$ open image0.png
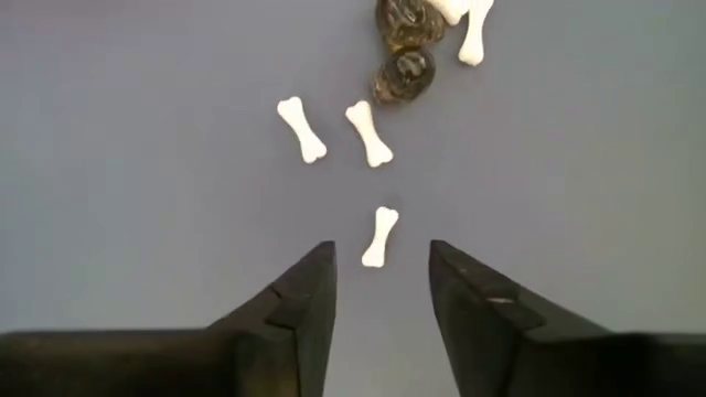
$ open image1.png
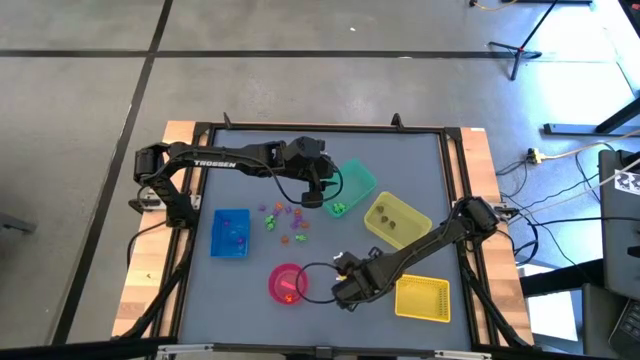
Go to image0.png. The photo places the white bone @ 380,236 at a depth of 5.7in.
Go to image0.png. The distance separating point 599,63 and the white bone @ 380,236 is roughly 4.2in.
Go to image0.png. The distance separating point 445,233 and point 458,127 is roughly 1.7in.
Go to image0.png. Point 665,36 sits 5.2in from the camera.
